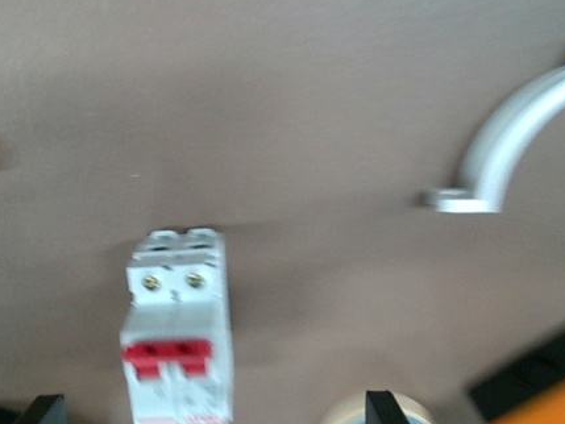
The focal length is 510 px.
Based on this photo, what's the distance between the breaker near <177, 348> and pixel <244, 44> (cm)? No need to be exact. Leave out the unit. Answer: 13
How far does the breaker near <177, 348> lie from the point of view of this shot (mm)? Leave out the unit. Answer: 182
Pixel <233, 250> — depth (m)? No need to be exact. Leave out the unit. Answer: 0.24
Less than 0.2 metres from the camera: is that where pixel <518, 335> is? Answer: No.
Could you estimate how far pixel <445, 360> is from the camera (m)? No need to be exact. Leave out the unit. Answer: 0.27
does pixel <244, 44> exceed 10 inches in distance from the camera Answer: No.
